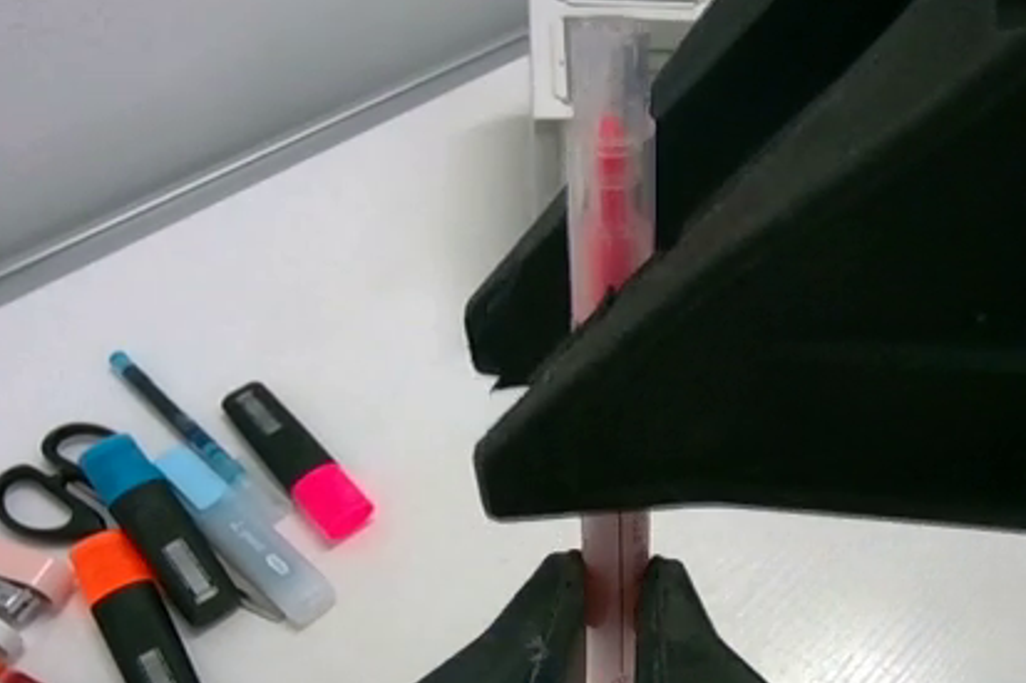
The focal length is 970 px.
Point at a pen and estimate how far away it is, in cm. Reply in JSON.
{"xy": [127, 371], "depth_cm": 49.6}
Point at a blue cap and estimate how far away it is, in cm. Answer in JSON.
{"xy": [199, 485], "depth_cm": 45.2}
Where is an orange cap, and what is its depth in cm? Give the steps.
Location: (105, 560)
Edges: (75, 576), (137, 551)
Span in pixels = √((137 − 75)² + (576 − 551)²) = 67 px
Real span ≈ 2.8 cm
Distance = focal length × real span ÷ span in pixels = 970 × 2.8 ÷ 67 = 40.5 cm
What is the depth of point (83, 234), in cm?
58.5
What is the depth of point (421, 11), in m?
0.69
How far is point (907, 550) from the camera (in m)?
0.47
